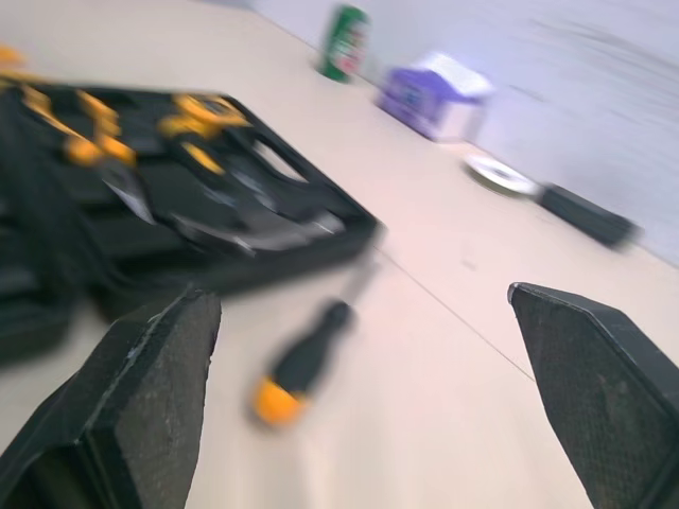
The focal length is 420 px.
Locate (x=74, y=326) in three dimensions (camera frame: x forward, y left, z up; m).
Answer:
(0.175, 0.110, -0.029)

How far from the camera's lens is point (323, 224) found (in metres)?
0.294

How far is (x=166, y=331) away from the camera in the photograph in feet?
0.230

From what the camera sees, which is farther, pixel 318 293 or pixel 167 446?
pixel 318 293

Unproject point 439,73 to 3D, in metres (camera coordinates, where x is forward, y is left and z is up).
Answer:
(0.627, -0.156, 0.279)

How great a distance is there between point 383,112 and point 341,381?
0.519 metres

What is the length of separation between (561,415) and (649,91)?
0.593 metres

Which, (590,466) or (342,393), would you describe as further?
(342,393)

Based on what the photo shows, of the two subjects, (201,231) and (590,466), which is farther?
(201,231)

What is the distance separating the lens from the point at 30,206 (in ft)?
0.696

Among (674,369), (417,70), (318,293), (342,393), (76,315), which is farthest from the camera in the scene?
(417,70)

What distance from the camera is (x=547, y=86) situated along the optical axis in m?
0.578

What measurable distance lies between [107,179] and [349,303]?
0.167 metres

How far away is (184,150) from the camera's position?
0.991 feet

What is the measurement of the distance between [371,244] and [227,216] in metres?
0.106

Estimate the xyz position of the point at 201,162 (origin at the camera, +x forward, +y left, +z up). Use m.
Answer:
(0.294, 0.096, 0.067)

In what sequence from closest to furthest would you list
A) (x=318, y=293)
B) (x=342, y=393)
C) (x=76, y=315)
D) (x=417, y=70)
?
1. (x=76, y=315)
2. (x=342, y=393)
3. (x=318, y=293)
4. (x=417, y=70)

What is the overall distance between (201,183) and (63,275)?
0.370 ft

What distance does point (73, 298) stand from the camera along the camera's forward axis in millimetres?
177

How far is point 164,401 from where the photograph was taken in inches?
2.61

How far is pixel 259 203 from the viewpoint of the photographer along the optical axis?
28.5 cm

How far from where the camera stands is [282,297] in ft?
0.836

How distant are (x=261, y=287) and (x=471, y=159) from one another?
0.422 meters
